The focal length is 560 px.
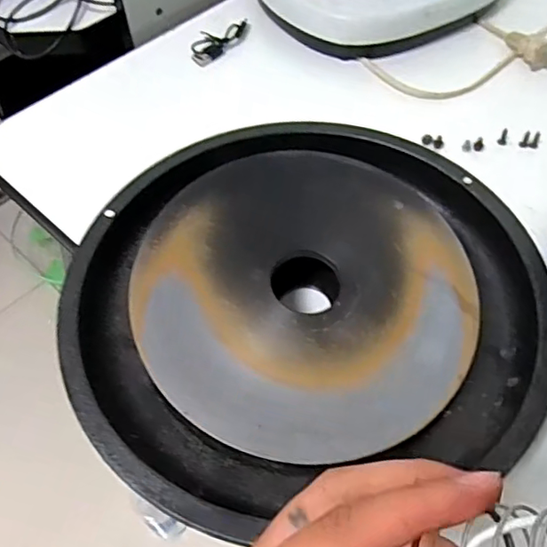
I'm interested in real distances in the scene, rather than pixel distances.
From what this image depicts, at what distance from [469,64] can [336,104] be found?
0.120 meters

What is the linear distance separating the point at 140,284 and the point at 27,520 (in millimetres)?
1437

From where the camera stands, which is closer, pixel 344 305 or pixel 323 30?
pixel 344 305

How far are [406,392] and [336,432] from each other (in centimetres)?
4.0

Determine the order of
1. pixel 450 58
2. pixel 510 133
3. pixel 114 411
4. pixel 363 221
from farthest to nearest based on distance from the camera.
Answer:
pixel 450 58, pixel 510 133, pixel 363 221, pixel 114 411

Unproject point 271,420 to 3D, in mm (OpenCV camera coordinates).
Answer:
(-1, 70, 270)

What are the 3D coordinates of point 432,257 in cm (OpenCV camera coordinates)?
(8.9, -0.9, 31.6)

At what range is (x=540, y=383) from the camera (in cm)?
27.7

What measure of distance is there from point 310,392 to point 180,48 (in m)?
0.351

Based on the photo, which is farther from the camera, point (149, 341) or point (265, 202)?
point (265, 202)

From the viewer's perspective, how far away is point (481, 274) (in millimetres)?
342

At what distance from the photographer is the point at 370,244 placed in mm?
314

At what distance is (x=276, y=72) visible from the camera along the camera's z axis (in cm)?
48.8

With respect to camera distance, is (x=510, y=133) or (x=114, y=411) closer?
(x=114, y=411)

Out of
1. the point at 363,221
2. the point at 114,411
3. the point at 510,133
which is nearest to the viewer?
the point at 114,411

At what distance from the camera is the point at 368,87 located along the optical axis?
472 mm

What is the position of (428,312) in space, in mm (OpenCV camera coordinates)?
(82, 20, 299)

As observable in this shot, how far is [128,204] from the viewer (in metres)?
0.350

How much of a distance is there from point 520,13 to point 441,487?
0.517m

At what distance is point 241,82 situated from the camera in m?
0.487

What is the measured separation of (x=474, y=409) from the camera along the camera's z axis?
0.969ft

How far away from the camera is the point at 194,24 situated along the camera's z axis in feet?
1.711

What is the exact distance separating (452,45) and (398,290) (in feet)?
0.973
